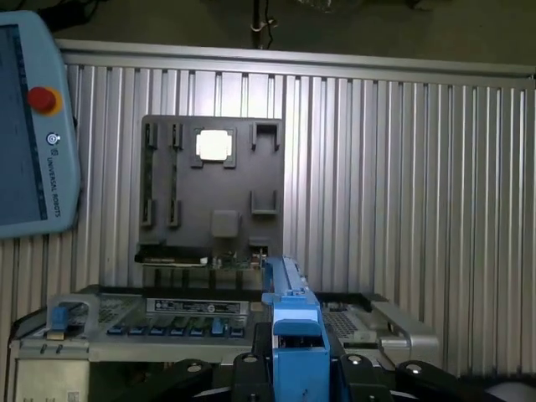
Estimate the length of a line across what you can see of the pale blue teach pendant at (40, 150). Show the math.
Actual span ≈ 28.6 cm
Edge pixels: (40, 17), (40, 234)
Apparent span = 234 − 17 = 217 px
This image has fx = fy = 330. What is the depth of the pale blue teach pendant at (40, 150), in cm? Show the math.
Distance = focal length × actual span / apparent span = 330 × 28.6 / 217 = 43.5 cm
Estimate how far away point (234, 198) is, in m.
0.473
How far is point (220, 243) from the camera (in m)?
0.469
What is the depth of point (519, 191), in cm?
51.3
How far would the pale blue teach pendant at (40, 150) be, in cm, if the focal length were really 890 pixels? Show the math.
Distance = focal length × actual span / apparent span = 890 × 28.6 / 217 = 117.3 cm
